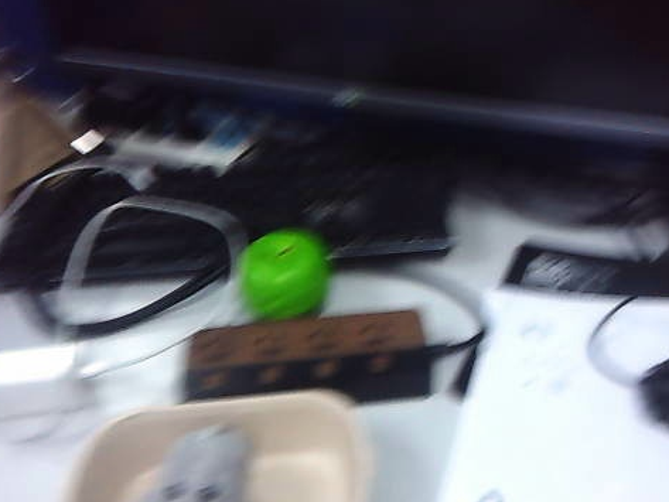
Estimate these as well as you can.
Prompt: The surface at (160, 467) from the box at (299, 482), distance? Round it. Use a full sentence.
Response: The 3D distance between the surface at (160, 467) and the box at (299, 482) comes to 0.10 m.

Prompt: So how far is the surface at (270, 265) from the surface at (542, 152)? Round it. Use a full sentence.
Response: The vector from the surface at (270, 265) to the surface at (542, 152) has a length of 0.34 m.

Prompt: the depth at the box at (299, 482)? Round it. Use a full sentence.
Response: Along the camera's viewing axis, the box at (299, 482) is 0.45 m out.

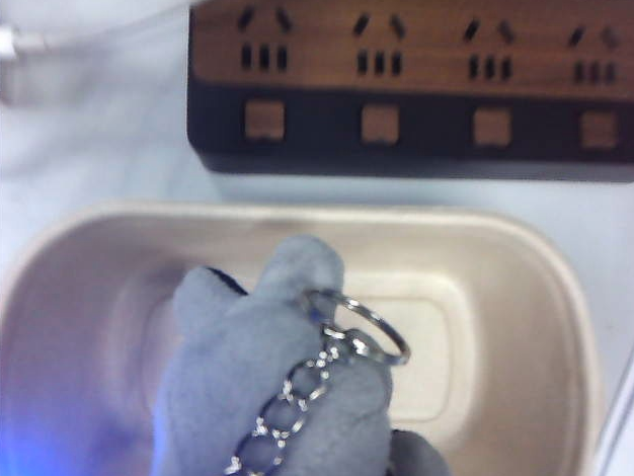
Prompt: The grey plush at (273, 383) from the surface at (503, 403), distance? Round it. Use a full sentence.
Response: The 3D distance between the grey plush at (273, 383) and the surface at (503, 403) comes to 0.13 m.

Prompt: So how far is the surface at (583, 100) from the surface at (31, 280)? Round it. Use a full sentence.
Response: The vector from the surface at (583, 100) to the surface at (31, 280) has a length of 0.20 m.

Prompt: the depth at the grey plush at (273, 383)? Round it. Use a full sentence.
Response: Along the camera's viewing axis, the grey plush at (273, 383) is 0.08 m out.

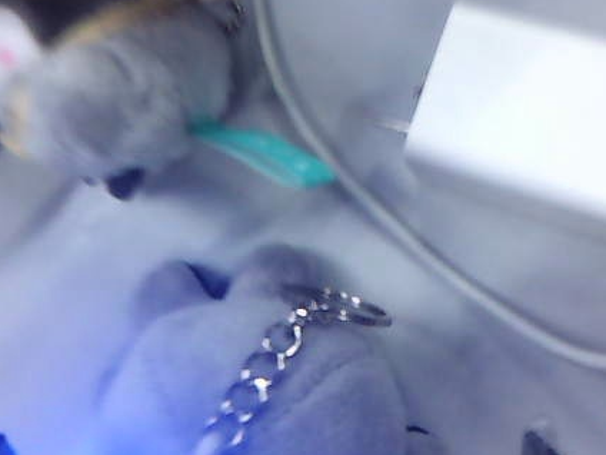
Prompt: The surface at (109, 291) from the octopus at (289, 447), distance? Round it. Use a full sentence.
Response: The 3D distance between the surface at (109, 291) and the octopus at (289, 447) comes to 0.09 m.

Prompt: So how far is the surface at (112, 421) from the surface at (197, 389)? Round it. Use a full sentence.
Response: The vector from the surface at (112, 421) to the surface at (197, 389) has a length of 0.02 m.

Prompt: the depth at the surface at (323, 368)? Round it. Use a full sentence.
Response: Along the camera's viewing axis, the surface at (323, 368) is 0.11 m out.

